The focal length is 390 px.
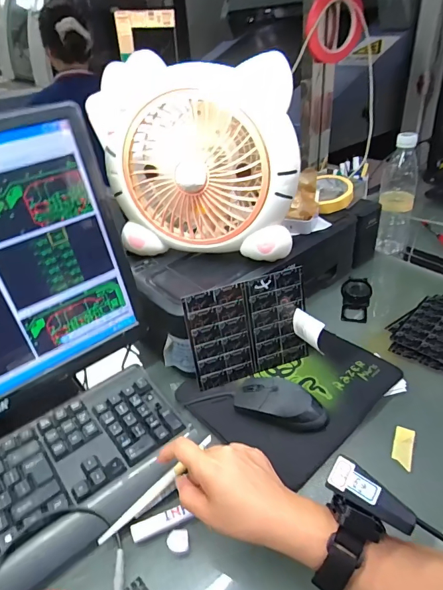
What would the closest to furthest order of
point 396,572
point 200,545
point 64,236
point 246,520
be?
point 396,572, point 246,520, point 200,545, point 64,236

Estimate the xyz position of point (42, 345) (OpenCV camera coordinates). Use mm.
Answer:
(-211, 60, 466)

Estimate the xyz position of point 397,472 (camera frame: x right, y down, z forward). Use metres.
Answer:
(0.196, 0.198, 0.439)

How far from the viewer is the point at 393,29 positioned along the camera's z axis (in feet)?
4.761

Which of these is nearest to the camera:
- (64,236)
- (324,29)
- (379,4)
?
(64,236)

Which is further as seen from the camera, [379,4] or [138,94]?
[379,4]

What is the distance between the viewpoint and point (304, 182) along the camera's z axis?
648 millimetres

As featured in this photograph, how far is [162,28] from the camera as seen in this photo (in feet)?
6.666

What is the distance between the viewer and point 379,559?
1.007 feet

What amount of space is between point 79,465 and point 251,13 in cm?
227.2

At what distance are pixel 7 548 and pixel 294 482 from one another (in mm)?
291

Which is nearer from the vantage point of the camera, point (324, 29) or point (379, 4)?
point (324, 29)

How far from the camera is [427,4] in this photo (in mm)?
1405

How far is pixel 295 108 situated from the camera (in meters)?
0.817

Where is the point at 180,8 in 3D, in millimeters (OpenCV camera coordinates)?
(-237, -1660, 2287)

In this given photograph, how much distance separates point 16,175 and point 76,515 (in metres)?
0.350

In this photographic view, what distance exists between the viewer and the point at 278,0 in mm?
1913

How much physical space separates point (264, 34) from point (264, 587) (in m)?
2.334

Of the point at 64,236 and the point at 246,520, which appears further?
the point at 64,236

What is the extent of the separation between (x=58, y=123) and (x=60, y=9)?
129.6 centimetres

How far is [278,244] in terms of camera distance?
539 millimetres

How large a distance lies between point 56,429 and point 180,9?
257.9cm

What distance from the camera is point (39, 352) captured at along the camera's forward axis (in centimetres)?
46.5
